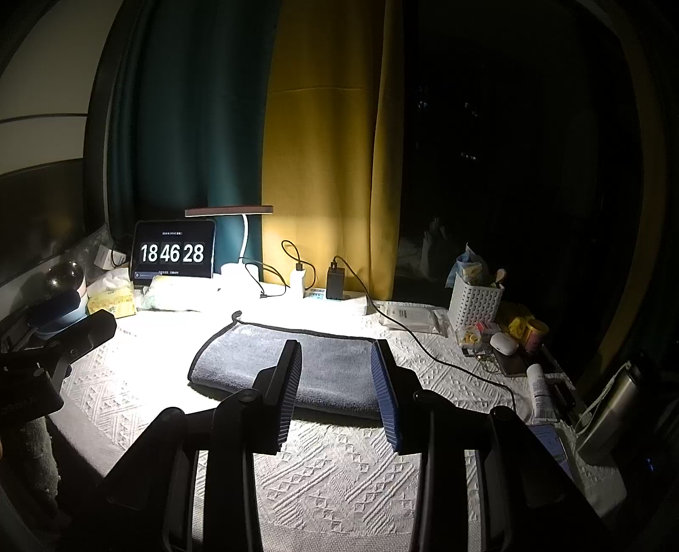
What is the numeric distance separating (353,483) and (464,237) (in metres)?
0.563

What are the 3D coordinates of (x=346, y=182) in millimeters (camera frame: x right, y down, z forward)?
(23, -203, 536)

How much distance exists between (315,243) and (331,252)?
4.4 centimetres

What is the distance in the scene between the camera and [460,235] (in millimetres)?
578

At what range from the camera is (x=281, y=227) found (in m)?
0.612

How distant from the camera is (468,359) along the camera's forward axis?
44.5cm

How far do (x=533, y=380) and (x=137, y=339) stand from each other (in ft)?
2.433

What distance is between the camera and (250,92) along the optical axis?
19.00 inches

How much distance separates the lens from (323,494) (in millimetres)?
211

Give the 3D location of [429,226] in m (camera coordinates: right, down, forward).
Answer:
(0.219, -0.119, 0.580)

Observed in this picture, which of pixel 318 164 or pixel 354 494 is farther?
pixel 318 164

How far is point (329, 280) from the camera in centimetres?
58.0

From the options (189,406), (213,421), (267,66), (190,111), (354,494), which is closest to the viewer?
(213,421)

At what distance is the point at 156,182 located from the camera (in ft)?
1.918

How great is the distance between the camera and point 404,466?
247 millimetres

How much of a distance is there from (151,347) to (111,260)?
0.938 ft

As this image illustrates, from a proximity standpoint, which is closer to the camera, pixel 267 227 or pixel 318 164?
pixel 318 164

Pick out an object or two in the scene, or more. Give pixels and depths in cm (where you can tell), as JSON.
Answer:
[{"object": "cable", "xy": [453, 366]}, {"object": "white basket", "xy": [473, 304], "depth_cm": 50.7}, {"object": "flask", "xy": [611, 412]}]
